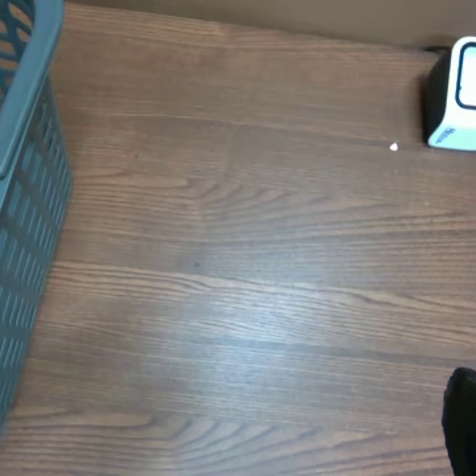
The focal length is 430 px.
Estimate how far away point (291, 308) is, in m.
0.518
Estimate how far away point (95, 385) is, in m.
0.477
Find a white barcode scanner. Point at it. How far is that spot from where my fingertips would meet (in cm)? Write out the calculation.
Where the fingertips would meet: pixel (209, 391), depth ≈ 9.5 cm
White barcode scanner: pixel (470, 87), depth ≈ 54.5 cm
Forward = object depth − fingertip depth = 54.5 − 9.5 = 45.0 cm
Right of the fingertips ≈ 32.9 cm
Down from the fingertips ≈ -22.8 cm
Straight-line distance = √(forward² + right² + down²) = √(45.0² + 32.9² + (-22.8)²) = 60.2 cm
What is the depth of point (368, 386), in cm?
50.1
